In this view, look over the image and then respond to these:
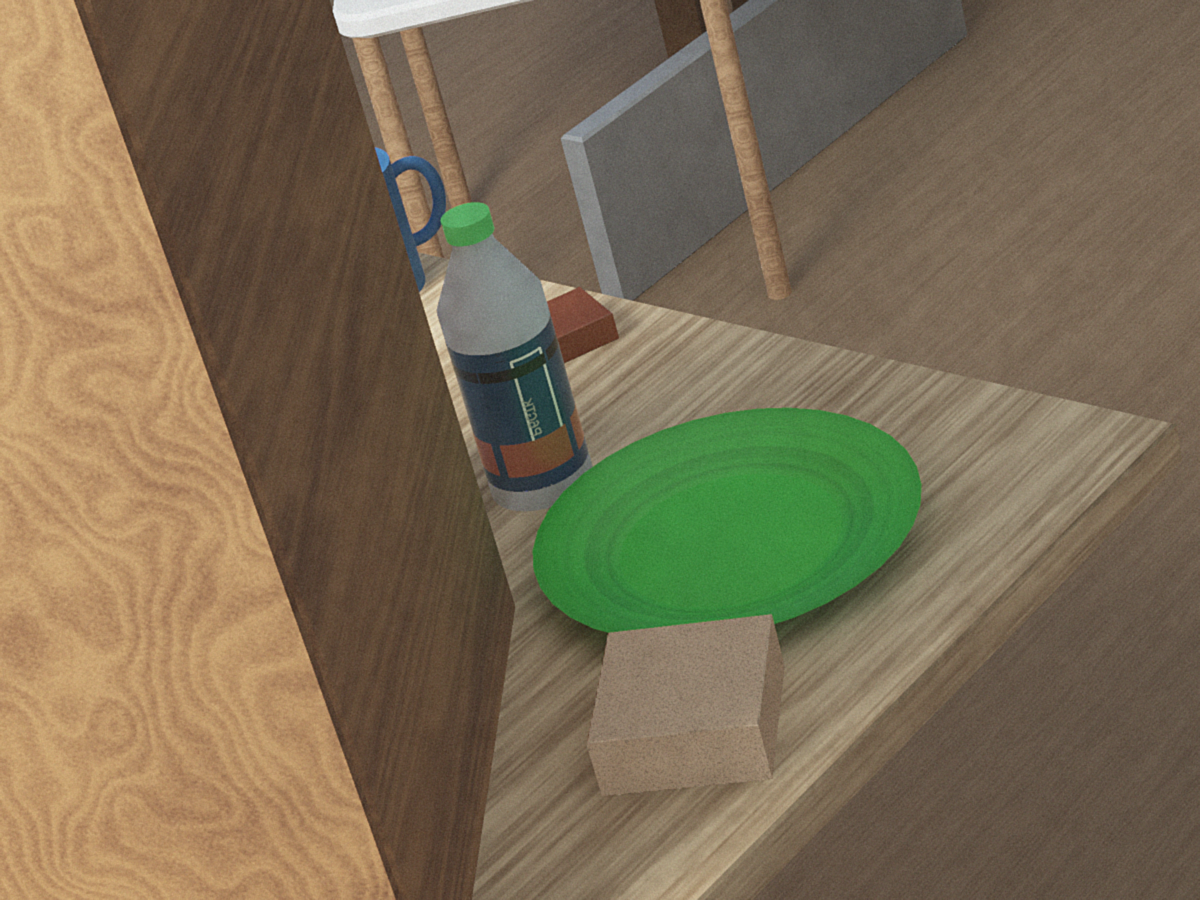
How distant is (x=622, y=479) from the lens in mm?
1754

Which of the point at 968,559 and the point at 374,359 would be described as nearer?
the point at 374,359

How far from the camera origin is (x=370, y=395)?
1435 millimetres

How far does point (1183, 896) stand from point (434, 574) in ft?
3.370

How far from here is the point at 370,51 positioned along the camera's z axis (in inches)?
122.09

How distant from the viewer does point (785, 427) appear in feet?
5.768

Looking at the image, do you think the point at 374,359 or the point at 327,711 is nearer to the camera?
the point at 327,711

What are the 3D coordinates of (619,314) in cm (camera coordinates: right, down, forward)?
(1.3, -9.4, 195.8)

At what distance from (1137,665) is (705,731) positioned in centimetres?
117.1

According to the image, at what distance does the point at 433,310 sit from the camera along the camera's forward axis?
6.647 feet

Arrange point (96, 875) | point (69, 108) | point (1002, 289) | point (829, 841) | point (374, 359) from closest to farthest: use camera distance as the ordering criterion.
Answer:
point (69, 108) < point (96, 875) < point (374, 359) < point (829, 841) < point (1002, 289)

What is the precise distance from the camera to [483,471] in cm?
182.7

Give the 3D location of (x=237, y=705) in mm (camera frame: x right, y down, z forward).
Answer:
(-165, 116, 1286)

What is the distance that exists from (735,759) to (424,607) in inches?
7.21

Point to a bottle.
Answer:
[508, 367]

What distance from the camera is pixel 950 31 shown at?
371.8 centimetres

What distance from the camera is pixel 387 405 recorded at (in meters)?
1.465

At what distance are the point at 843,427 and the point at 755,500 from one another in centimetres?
7.4
